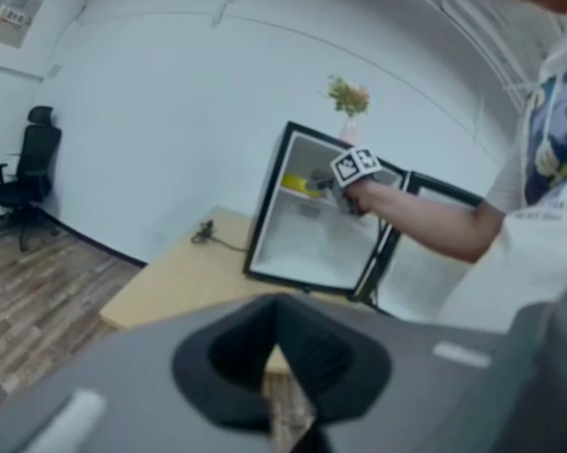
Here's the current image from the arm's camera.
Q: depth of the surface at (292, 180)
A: 569 mm
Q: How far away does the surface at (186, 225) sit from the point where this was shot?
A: 1222 mm
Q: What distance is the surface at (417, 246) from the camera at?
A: 479 mm
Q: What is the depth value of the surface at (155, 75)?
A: 866 mm
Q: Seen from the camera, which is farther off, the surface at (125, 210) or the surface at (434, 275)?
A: the surface at (125, 210)
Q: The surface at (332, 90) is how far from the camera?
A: 567 mm
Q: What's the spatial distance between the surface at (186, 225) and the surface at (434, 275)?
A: 1391 mm
